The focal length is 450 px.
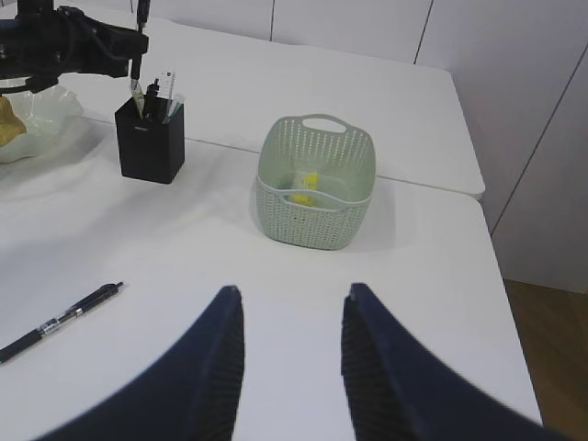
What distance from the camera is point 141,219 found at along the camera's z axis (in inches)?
23.89

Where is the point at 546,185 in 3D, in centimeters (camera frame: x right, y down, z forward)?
(74.4, -5.2, 135.0)

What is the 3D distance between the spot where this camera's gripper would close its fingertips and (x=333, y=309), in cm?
41.7

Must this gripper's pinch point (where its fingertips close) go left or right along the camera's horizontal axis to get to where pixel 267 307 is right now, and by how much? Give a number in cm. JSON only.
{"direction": "left", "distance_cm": 3.0}

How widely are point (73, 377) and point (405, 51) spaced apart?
3.526 ft

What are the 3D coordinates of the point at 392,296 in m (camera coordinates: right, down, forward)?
(0.118, 0.114, 0.551)

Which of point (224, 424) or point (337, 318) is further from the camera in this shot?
point (337, 318)

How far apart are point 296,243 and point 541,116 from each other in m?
0.967

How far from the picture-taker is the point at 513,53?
1.150 meters

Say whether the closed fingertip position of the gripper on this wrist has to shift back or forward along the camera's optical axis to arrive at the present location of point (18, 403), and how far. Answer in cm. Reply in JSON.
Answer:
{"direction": "forward", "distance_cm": 27.5}

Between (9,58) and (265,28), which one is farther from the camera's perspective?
(265,28)

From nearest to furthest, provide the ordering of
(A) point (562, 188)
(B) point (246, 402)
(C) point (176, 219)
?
(B) point (246, 402) → (C) point (176, 219) → (A) point (562, 188)

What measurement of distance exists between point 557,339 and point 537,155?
563mm

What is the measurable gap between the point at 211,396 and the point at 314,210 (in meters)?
0.469

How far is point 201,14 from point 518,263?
1.277 meters

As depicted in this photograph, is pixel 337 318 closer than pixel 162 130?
Yes

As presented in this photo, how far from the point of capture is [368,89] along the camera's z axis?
41.08 inches

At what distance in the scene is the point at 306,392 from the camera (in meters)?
0.437

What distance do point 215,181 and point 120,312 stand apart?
266mm

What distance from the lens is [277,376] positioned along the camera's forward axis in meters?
0.447

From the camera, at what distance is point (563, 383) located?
125.5cm

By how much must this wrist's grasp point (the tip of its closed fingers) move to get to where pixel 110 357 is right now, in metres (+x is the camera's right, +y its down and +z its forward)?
(-0.178, 0.125, 0.320)

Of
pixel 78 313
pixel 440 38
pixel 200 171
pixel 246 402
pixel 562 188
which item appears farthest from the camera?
pixel 562 188

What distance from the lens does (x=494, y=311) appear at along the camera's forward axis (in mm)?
553

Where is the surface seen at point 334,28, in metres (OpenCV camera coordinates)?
(0.103, -0.459, 1.190)

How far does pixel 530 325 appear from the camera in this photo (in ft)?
4.621

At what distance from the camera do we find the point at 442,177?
0.779m
